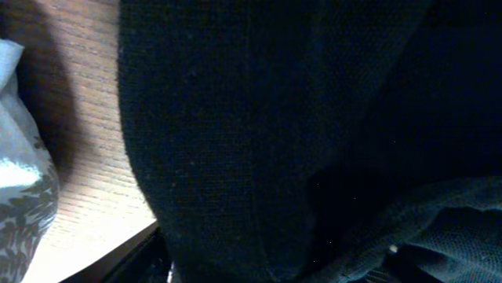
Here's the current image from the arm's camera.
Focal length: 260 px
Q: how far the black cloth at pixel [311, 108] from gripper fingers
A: ~0.054 m.
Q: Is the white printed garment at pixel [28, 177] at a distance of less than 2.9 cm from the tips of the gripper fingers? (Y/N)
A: N.
